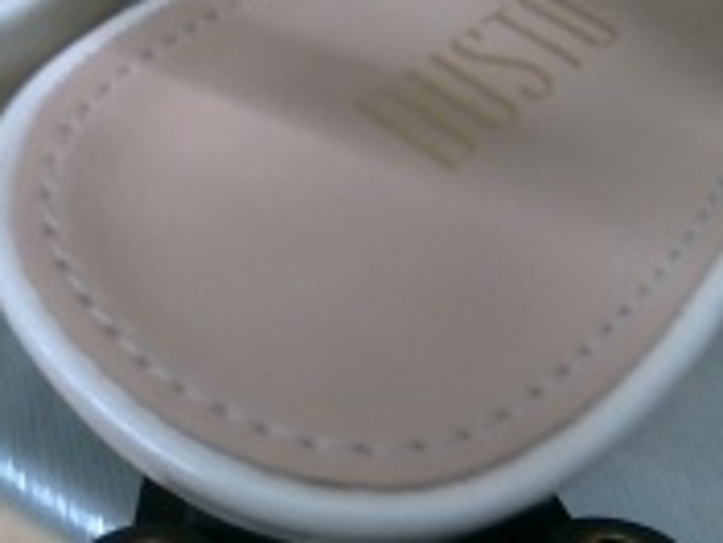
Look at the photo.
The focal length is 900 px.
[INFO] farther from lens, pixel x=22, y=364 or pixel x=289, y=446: pixel x=22, y=364
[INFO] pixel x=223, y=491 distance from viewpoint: 0.068 metres
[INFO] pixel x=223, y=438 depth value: 0.070 metres
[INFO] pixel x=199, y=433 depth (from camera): 0.069 metres
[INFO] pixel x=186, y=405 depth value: 0.071 metres
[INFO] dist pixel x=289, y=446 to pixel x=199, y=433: 0.007 metres
